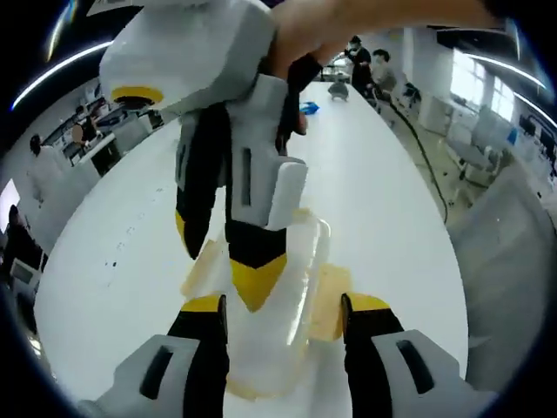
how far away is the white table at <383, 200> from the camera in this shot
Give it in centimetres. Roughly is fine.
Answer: 29 cm.
